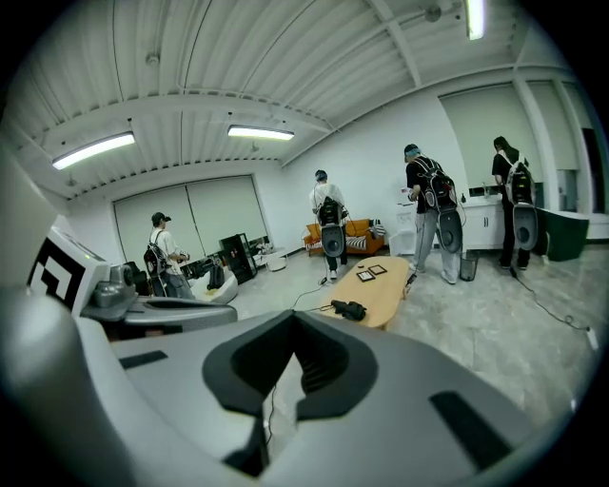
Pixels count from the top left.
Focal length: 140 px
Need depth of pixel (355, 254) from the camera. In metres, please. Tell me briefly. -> The estimated depth of pixel (355, 254) from the camera is 2.74 meters.
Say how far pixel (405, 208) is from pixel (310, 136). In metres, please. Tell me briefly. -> The direct distance between pixel (405, 208) and pixel (310, 136) works out to 2.50 meters.
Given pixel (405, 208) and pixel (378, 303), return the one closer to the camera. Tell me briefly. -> Of pixel (405, 208) and pixel (378, 303), the camera is closer to pixel (378, 303).
